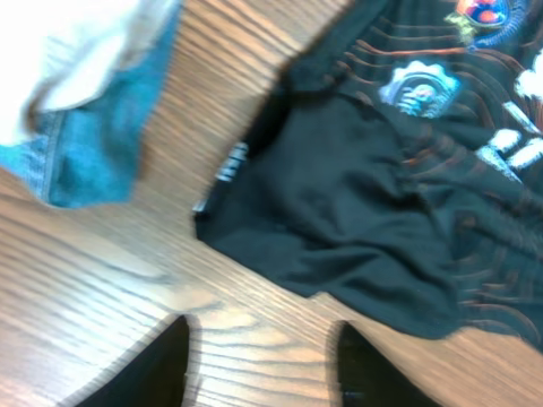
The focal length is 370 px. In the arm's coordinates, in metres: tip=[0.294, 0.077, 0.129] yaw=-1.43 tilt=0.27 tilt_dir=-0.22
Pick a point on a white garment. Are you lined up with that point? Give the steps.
White garment: pixel (7, 58)
Spot straight below the gripper: (243, 215)
Error right in the image ≈ -0.077 m
Error up in the image ≈ 0.074 m
Image right, in the arm's axes = (cos(yaw), sin(yaw)) = (cos(-1.43), sin(-1.43)) = (0.140, -0.990)
Image up, in the arm's axes = (-sin(yaw), cos(yaw)) = (0.990, 0.140)
Move = error right · image right + error up · image up = -0.077 · (0.140, -0.990) + 0.074 · (0.990, 0.140) = (0.062, 0.087) m
New position = tip + move = (0.294, 0.077) + (0.062, 0.087) = (0.356, 0.164) m
Length of the move = √(0.062² + 0.087²) = 0.107 m
Lined up (within 0.02 m)? 0.107 ≥ 0.02, so no
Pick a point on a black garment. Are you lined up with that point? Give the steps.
Black garment: pixel (406, 188)
Spot straight below the gripper: (243, 215)
Error right in the image ≈ 0.104 m
Error up in the image ≈ 0.016 m
Image right, in the arm's axes = (cos(yaw), sin(yaw)) = (cos(-1.43), sin(-1.43)) = (0.140, -0.990)
Image up, in the arm's axes = (-sin(yaw), cos(yaw)) = (0.990, 0.140)
Move = error right · image right + error up · image up = 0.104 · (0.140, -0.990) + 0.016 · (0.990, 0.140) = (0.030, -0.101) m
New position = tip + move = (0.294, 0.077) + (0.030, -0.101) = (0.324, -0.024) m
Length of the move = √(0.030² + (-0.101)²) = 0.105 m
Lined up (within 0.02 m)? 0.105 ≥ 0.02, so no
